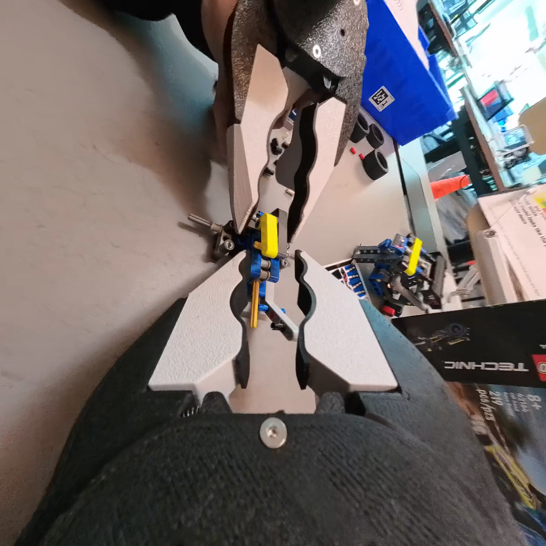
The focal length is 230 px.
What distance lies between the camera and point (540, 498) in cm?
17.1

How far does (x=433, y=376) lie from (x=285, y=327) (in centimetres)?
8.9

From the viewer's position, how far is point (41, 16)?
145 millimetres

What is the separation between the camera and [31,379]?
0.333 feet

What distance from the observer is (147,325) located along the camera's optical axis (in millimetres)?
134

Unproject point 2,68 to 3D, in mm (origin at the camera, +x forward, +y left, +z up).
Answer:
(126, 149, 113)

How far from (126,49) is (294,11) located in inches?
5.45

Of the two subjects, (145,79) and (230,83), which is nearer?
(230,83)

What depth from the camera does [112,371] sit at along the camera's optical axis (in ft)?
0.218

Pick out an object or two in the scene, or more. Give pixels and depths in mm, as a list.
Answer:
- blue bin [407, 74]: 385 mm
- white beam [280, 317]: 151 mm
- yellow axle [254, 304]: 152 mm

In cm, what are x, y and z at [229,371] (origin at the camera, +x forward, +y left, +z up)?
(6.9, 1.3, -3.0)

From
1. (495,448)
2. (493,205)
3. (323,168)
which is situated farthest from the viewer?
(493,205)

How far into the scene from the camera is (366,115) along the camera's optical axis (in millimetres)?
448

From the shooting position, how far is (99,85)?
156 mm

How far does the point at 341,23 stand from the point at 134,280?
196mm

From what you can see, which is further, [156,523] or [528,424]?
[528,424]

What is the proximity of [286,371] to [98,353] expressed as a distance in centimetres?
12.5

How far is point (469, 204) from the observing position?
3.979 meters
